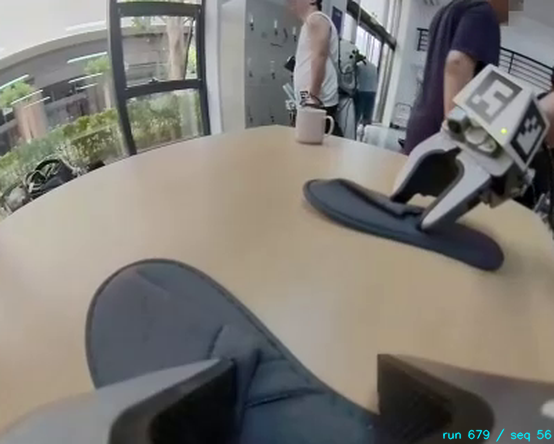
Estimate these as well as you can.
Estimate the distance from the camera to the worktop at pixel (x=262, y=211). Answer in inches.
The distance between the camera and the worktop at pixel (x=262, y=211) comes out to 10.2 inches.

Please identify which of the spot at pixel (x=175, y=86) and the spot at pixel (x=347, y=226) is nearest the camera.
Of the spot at pixel (x=175, y=86) and the spot at pixel (x=347, y=226), the camera is closer to the spot at pixel (x=347, y=226).

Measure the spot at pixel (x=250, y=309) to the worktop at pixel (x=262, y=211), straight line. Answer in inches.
In the real scene, the spot at pixel (x=250, y=309) and the worktop at pixel (x=262, y=211) are separated by 5.5 inches, point to point.

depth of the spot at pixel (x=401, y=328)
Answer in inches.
The camera sees the spot at pixel (x=401, y=328) at a depth of 4.7 inches.

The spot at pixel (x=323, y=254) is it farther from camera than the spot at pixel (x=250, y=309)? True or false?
true

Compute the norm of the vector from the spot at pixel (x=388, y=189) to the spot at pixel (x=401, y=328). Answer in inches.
The distance separating the spot at pixel (x=388, y=189) and the spot at pixel (x=401, y=328) is roughly 10.7 inches.

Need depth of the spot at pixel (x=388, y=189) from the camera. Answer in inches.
The spot at pixel (x=388, y=189) lies at roughly 13.1 inches from the camera.

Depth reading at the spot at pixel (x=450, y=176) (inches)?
The range from the camera to the spot at pixel (x=450, y=176) is 8.7 inches.

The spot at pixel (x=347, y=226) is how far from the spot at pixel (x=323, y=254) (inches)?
The estimated distance from the spot at pixel (x=347, y=226) to the spot at pixel (x=323, y=254) is 2.4 inches.

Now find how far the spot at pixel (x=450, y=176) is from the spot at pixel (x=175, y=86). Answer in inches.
The Euclidean distance from the spot at pixel (x=175, y=86) to the spot at pixel (x=450, y=176) measures 104.2 inches.

